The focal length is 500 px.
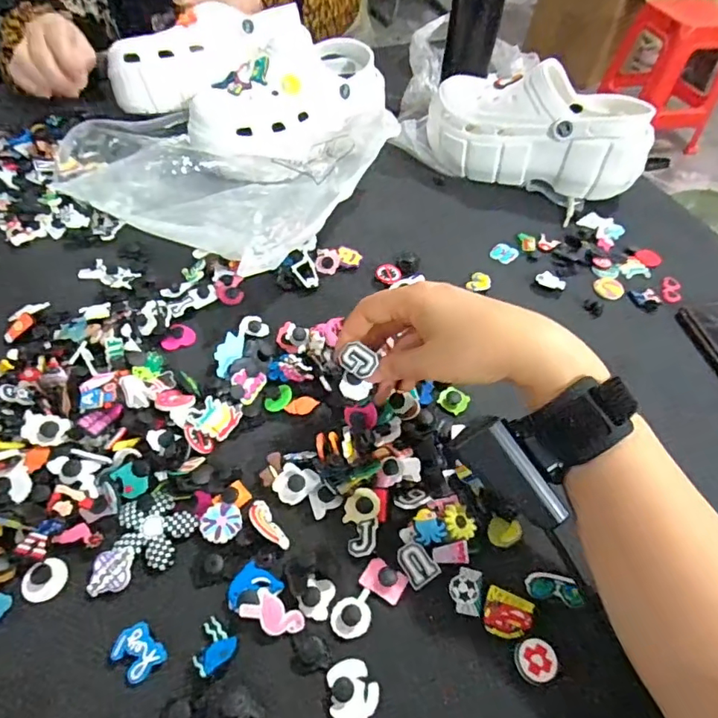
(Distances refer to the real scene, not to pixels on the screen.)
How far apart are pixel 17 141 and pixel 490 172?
1.863 feet

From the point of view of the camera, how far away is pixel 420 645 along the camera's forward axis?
0.302 m

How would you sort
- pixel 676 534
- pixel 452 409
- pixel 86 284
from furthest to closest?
pixel 86 284 > pixel 452 409 > pixel 676 534

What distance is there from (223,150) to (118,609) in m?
0.439

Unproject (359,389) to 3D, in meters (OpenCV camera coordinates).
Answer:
(0.000, 0.021, 0.343)

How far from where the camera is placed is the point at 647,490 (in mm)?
253

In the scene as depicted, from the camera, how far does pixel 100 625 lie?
297 millimetres

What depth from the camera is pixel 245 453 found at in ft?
1.218

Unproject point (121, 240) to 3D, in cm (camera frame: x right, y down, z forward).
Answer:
(-24.1, -12.0, 50.9)

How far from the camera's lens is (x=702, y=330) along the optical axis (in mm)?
453

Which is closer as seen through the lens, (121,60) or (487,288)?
(487,288)

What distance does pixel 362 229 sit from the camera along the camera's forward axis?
546 millimetres

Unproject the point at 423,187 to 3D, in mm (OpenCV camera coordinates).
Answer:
(77, -204, 597)

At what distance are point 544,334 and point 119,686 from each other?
30.4 centimetres

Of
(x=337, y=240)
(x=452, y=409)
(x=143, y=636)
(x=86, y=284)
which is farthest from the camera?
(x=337, y=240)

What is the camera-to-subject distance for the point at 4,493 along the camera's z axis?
32.1 cm

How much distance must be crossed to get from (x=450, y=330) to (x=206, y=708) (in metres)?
0.246

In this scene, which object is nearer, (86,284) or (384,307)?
(384,307)

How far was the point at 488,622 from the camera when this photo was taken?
0.972 ft

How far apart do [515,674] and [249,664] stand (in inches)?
6.04

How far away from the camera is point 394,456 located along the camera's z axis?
13.90 inches

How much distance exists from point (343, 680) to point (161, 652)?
0.104m

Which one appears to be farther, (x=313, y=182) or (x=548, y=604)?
(x=313, y=182)
